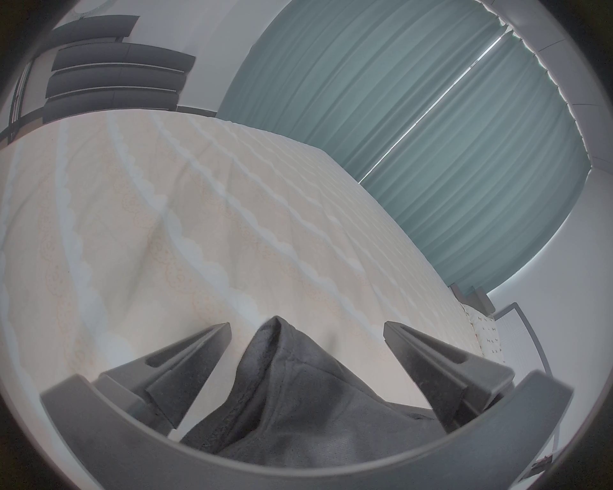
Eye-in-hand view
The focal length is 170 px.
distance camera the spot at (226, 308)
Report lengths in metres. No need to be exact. ~0.10 metres
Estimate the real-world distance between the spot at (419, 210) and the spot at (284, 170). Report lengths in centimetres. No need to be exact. ~125 centimetres
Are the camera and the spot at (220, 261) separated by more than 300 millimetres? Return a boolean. False
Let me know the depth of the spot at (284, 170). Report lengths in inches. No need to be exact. ~12 inches
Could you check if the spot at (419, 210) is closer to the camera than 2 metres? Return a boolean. True
